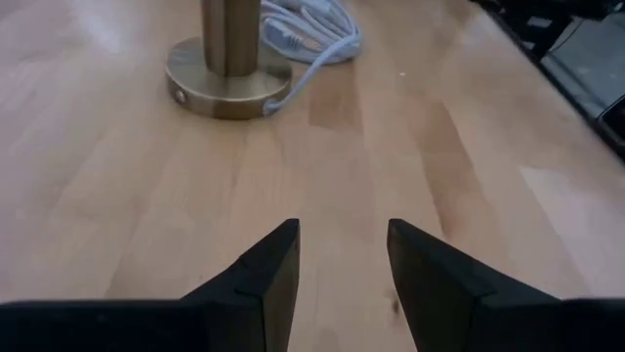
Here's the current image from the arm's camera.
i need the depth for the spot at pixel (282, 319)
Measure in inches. Roughly 3.1 in.
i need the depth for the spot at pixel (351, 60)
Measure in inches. Roughly 13.5 in.
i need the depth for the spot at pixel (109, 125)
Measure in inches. Roughly 8.1 in.
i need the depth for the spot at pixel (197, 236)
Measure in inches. Roughly 6.6 in.
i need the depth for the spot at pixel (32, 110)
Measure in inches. Roughly 7.9 in.
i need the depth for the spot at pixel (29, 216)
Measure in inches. Roughly 6.1 in.
